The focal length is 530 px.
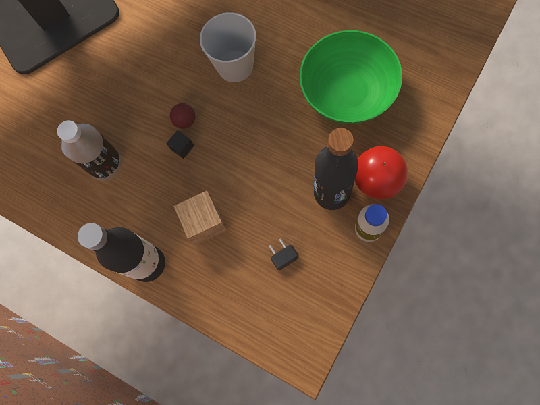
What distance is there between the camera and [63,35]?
0.958m

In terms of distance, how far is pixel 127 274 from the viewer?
74.6 centimetres

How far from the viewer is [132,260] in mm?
707

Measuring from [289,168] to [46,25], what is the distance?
518mm

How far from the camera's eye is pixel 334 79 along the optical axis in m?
0.904

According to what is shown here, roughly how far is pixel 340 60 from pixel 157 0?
0.361 metres

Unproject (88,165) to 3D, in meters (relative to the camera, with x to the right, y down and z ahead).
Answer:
(-0.282, -0.057, 0.815)

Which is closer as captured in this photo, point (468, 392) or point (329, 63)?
point (329, 63)

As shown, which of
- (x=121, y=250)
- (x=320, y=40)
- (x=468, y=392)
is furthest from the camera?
(x=468, y=392)

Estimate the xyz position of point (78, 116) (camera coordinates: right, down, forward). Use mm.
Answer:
(-336, -151, 924)

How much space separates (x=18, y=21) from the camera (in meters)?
0.972

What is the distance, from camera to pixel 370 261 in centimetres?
82.4

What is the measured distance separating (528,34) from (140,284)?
153.2 centimetres

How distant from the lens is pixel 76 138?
75.9 centimetres

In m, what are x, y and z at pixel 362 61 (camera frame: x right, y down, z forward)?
(0.159, -0.242, 0.900)

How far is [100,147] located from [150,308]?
2.877ft

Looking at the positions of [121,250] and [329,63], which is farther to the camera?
[329,63]

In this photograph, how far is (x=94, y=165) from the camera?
32.38 inches

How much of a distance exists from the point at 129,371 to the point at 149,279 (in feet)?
2.732

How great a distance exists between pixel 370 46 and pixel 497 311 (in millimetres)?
975

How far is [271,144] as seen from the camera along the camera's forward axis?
886 millimetres

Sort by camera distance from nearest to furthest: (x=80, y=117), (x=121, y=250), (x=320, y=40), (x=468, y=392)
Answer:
(x=121, y=250), (x=320, y=40), (x=80, y=117), (x=468, y=392)

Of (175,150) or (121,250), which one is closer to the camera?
(121,250)
